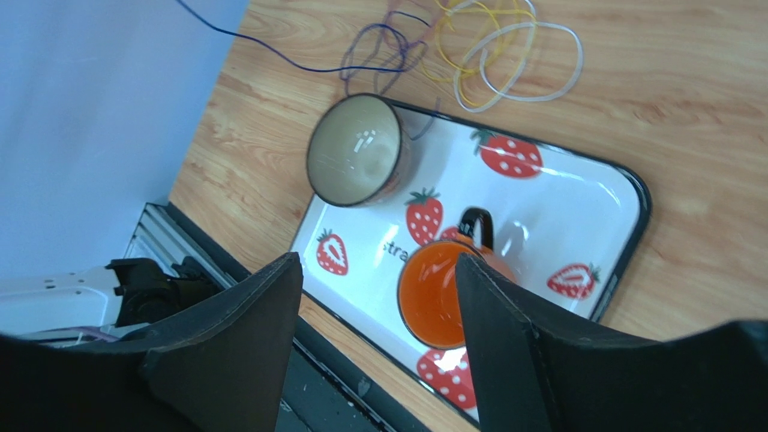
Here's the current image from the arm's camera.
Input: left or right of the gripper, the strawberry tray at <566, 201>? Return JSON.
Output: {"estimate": "right"}
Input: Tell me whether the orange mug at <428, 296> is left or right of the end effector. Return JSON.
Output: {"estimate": "right"}
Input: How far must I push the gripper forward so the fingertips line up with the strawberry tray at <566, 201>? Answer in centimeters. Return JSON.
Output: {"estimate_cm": 15.3}
